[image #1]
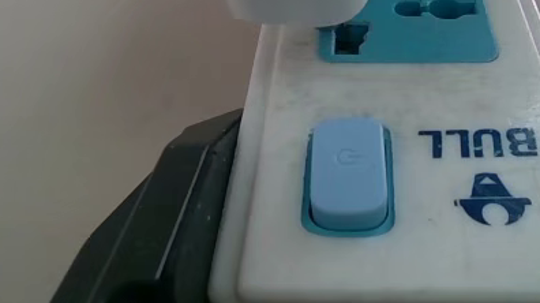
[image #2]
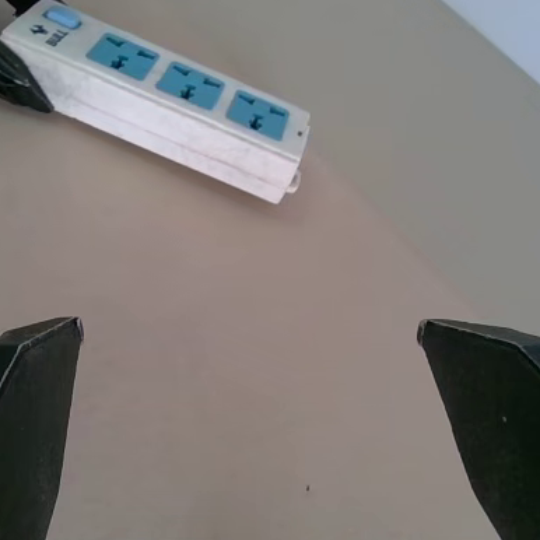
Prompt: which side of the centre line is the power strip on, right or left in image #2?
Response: Left.

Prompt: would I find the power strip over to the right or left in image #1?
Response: Right.

